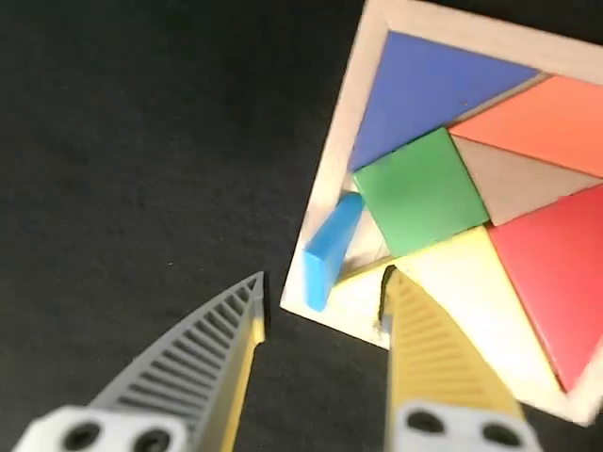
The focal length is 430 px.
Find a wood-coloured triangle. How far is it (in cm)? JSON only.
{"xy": [513, 180], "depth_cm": 14.1}
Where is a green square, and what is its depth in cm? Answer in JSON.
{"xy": [421, 191], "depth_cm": 14.9}
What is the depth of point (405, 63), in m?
0.14
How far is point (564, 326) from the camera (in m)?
0.15
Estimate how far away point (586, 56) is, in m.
0.13
